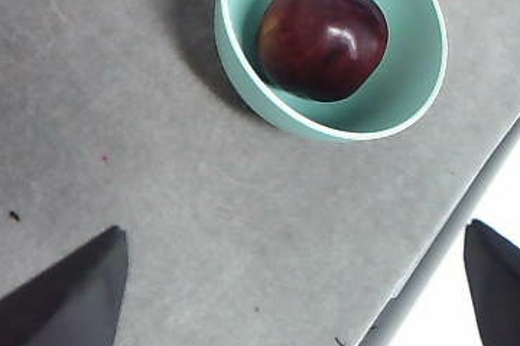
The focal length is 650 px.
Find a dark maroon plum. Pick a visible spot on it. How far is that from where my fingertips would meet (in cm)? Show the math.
Where the fingertips would meet: pixel (303, 241), depth ≈ 12.3 cm
Dark maroon plum: pixel (324, 29), depth ≈ 29.9 cm
Ahead = object depth − fingertip depth = 29.9 − 12.3 = 17.6 cm
Right of the fingertips ≈ 1.1 cm
Down from the fingertips ≈ -5.5 cm
Straight-line distance = √(ahead² + right² + down²) = √(17.6² + 1.1² + (-5.5)²) = 18.5 cm
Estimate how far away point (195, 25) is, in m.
0.337
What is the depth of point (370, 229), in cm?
34.0
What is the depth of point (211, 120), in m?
0.323
